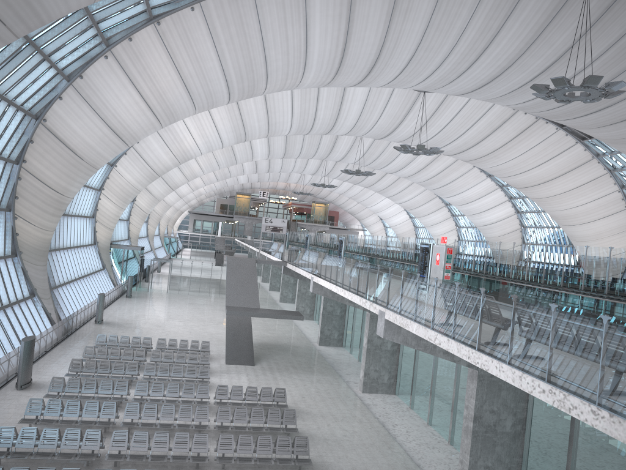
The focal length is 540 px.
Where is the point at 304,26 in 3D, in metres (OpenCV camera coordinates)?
(-0.43, -10.00, 26.03)

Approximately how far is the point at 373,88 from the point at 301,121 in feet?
23.3

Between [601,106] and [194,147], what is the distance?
30.6m

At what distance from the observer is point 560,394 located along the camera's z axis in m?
6.97

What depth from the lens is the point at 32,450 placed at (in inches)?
588

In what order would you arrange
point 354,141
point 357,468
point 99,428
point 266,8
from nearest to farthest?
point 357,468
point 99,428
point 266,8
point 354,141

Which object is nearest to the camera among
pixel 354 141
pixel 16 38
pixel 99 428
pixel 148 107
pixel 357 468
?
pixel 16 38

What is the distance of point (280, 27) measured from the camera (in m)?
25.7

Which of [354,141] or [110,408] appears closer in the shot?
[110,408]

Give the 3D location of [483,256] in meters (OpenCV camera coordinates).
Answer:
(6.86, 0.85, 21.85)

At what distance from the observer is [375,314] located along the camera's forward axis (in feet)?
80.0

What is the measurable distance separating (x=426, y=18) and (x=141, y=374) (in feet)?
70.0

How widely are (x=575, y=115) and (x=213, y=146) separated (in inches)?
1126

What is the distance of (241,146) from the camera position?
62.8 meters

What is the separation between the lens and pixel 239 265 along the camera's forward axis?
30810mm

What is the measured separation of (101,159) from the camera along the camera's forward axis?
95.1ft

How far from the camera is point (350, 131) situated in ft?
166

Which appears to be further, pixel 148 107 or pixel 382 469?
pixel 148 107

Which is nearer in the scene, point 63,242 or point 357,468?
point 357,468

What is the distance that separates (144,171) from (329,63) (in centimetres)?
2211

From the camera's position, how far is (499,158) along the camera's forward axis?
5134 cm

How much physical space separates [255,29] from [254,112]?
62.7ft

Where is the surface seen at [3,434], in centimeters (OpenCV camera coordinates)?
(-802, 515, 1404)
